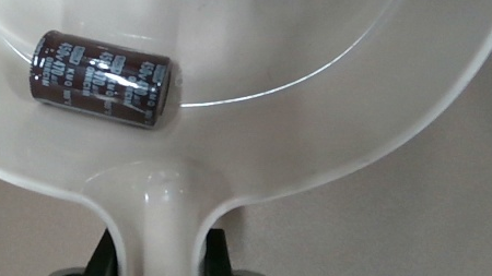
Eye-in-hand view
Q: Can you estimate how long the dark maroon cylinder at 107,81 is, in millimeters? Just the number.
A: 55
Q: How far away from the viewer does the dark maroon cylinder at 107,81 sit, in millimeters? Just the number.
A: 171
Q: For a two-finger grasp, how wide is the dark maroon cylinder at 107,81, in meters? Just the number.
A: 0.029
